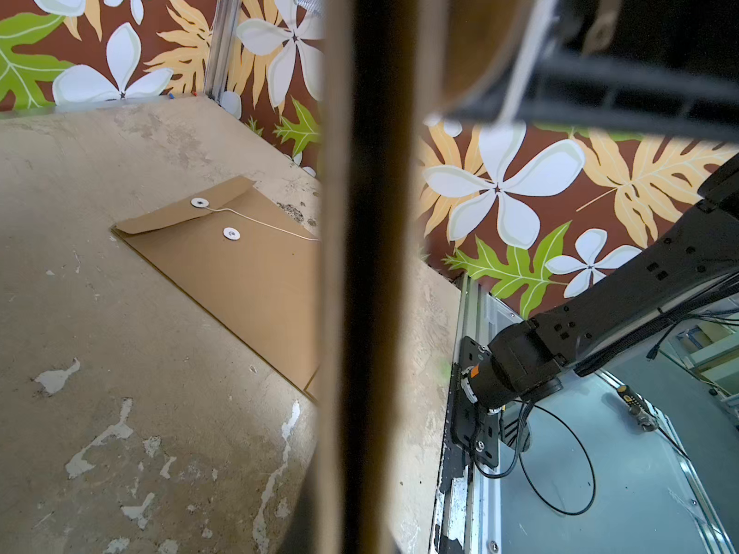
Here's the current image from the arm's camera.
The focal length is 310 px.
**Depth reading at the point at (692,489) in centimetres? Number only.**
67.4

**For this image, determine the depth of the point at (249,255). Answer in centimetres. Number only.**
43.7

**From where this photo was taken, how far away is the point at (102,424) in centimetres? Number only.**
24.3

**Report the depth difference of the point at (132,413) with respect to the point at (16,530). Answer in centimetres. Number only.**
7.1

**please estimate depth for the point at (574,504)
Answer in centimetres. Number only.**
48.1

**How far do you reckon the point at (574,504) is from the point at (16,530) in centimetres? Number only.**
62.0

